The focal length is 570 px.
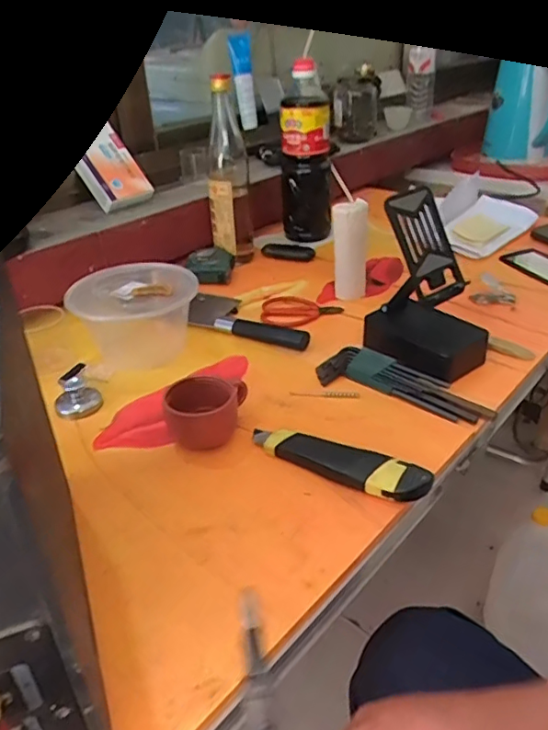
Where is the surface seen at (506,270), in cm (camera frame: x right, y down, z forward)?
(31.7, -12.9, 77.5)

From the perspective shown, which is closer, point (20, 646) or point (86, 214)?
point (20, 646)

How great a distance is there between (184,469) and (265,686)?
0.301 metres

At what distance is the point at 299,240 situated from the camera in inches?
38.09

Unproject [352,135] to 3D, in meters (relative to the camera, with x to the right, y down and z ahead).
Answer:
(0.154, -0.450, 1.112)

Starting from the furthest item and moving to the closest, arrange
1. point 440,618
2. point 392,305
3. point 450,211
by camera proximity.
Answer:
1. point 450,211
2. point 392,305
3. point 440,618

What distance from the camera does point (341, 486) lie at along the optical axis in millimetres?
462

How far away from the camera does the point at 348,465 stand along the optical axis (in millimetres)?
474

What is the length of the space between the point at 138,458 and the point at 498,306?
472 mm

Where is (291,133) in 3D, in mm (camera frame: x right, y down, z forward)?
(25, -345, 846)

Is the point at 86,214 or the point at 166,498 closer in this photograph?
the point at 166,498

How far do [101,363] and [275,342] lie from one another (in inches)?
7.87

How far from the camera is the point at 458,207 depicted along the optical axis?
106.5cm

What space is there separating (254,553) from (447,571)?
2.261ft

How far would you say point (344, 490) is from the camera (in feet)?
1.510

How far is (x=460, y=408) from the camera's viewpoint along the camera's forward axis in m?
0.539

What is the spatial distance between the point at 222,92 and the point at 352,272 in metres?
0.294

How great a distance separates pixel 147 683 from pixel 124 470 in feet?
0.641

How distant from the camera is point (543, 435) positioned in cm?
133.5

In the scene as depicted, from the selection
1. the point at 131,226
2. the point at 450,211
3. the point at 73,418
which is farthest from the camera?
the point at 450,211

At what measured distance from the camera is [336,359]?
0.610 meters

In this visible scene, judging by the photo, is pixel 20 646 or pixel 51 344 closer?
pixel 20 646

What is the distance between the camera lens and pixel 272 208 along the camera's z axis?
0.975 m
